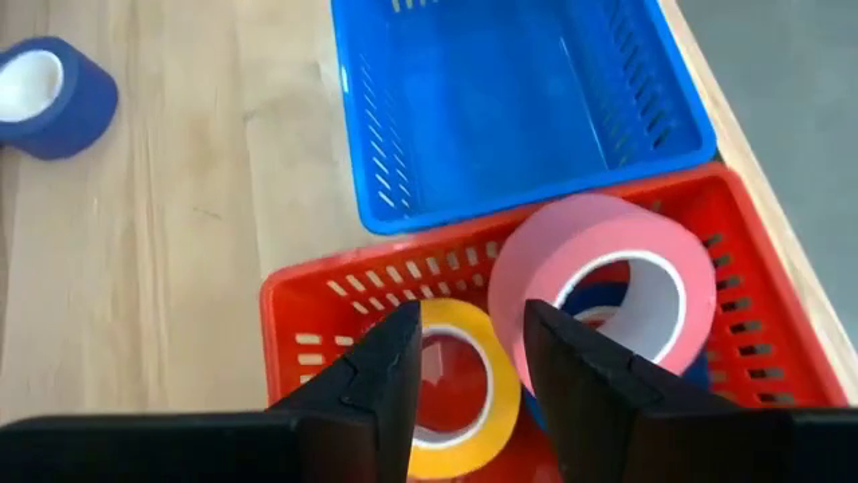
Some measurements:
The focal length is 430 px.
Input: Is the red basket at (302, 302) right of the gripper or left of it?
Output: left
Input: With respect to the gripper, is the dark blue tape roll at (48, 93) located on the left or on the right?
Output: left
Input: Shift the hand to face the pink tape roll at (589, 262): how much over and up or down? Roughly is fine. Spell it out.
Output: right thirty-five millimetres / up five millimetres
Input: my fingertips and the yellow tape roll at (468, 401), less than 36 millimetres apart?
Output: no
